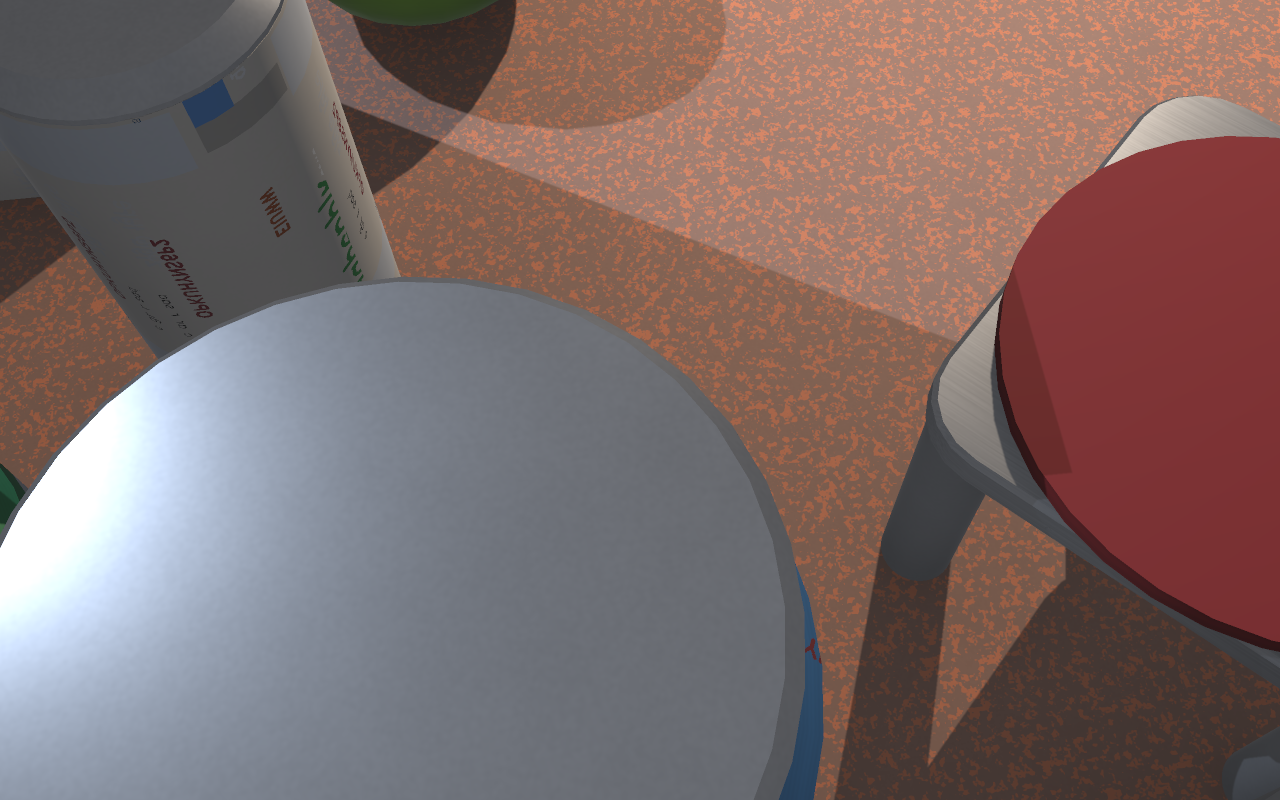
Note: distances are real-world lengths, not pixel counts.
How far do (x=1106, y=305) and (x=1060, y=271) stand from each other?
1.0cm

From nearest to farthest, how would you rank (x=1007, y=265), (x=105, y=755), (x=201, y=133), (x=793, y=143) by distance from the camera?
(x=105, y=755)
(x=201, y=133)
(x=1007, y=265)
(x=793, y=143)

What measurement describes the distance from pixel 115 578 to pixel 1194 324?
0.186 m

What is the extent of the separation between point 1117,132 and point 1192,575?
172mm

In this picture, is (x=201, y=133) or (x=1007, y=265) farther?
(x=1007, y=265)

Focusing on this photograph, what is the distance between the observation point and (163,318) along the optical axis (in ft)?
0.743

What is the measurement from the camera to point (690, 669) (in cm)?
11.5

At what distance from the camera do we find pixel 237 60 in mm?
183

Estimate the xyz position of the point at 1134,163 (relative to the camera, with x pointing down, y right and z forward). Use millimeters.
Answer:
(-46, 96, 243)

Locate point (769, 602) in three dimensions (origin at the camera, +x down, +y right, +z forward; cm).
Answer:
(1.9, 1.2, 11.8)

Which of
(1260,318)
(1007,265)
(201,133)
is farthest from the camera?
(1007,265)

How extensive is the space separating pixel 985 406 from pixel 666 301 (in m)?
0.110

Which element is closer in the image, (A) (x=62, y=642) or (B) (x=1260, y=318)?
(A) (x=62, y=642)

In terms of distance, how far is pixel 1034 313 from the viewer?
0.227 m

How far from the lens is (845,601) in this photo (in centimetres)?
27.7

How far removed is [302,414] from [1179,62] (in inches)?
11.90

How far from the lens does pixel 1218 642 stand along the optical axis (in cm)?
20.7

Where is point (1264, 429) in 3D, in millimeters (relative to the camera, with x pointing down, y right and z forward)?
(5, 107, 215)

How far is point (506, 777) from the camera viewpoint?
11.1 centimetres

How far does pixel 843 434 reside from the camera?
29.6 cm

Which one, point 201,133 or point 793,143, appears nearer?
point 201,133

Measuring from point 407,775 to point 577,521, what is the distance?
28 mm

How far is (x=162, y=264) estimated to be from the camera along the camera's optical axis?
210mm
